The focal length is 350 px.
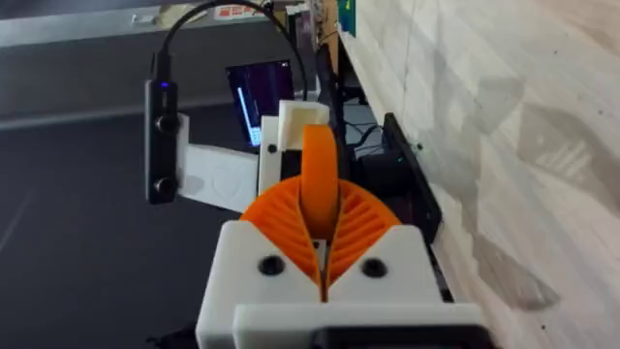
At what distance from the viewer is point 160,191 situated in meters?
0.352

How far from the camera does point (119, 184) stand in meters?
2.919

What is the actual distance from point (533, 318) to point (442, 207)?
0.505ft

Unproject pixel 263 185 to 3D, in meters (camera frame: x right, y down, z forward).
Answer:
(-0.044, 0.014, 0.307)

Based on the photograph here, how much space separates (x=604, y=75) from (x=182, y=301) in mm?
2222

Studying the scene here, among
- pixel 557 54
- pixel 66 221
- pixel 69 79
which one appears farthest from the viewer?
pixel 69 79

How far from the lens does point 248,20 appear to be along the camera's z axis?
11.530 ft

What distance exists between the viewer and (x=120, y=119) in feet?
12.374

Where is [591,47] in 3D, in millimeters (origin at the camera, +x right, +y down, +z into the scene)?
(150, -66, 191)

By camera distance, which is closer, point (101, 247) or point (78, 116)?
point (101, 247)

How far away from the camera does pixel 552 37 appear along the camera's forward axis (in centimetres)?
21.7

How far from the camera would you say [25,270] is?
7.436 feet

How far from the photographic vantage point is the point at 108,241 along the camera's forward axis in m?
2.428

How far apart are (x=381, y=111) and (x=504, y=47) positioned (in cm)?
34.1

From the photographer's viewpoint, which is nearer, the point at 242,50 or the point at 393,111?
the point at 393,111

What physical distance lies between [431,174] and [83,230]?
2.786 metres

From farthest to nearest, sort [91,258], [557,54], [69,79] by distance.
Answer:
[69,79], [91,258], [557,54]

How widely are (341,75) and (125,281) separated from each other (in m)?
1.928

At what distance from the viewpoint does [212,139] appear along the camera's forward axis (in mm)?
3481

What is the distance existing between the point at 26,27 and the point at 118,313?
344.0 centimetres

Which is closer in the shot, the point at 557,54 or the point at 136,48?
the point at 557,54

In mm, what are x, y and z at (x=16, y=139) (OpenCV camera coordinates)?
(-2970, -303, 3534)

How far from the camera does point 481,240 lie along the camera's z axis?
0.329 meters
